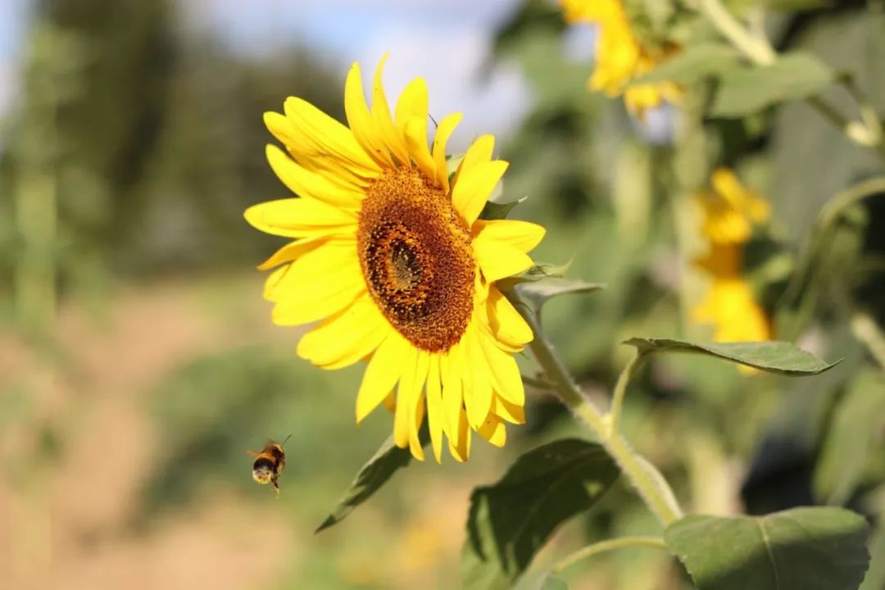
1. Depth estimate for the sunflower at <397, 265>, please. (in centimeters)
59.0
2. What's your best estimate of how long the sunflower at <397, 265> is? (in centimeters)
13.5
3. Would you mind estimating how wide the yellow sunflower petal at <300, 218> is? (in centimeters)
1.4
